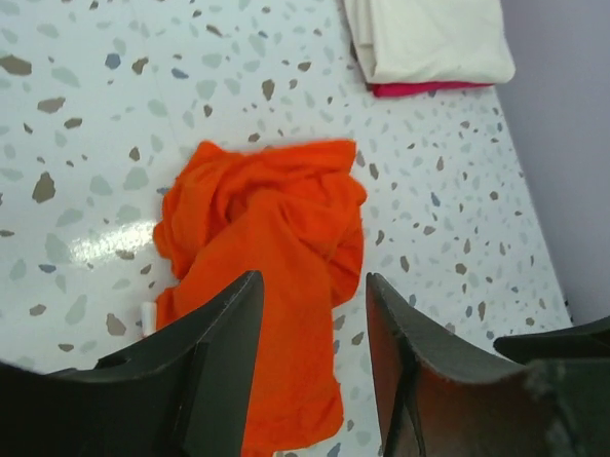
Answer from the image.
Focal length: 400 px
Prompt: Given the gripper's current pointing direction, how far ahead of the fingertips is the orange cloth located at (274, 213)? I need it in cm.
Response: about 14.1cm

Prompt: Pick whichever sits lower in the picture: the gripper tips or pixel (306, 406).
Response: pixel (306, 406)

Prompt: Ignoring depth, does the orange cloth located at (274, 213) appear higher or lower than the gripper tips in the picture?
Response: higher

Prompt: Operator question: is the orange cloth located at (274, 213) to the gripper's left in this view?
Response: yep

